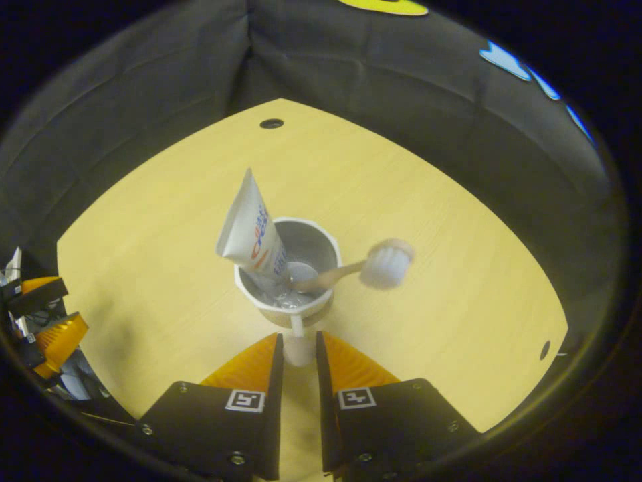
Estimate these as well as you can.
Question: In terms of depth, which comes first from the camera: pixel x=283, y=175 or pixel x=399, y=302? Tell me briefly.
Answer: Going with pixel x=399, y=302.

Question: In terms of depth, which comes first from the camera: pixel x=204, y=271 or pixel x=291, y=396? Tell me briefly.
Answer: Going with pixel x=291, y=396.

Question: In terms of depth, which comes first from the camera: pixel x=198, y=365 or pixel x=208, y=247? Tell me briefly.
Answer: Going with pixel x=198, y=365.

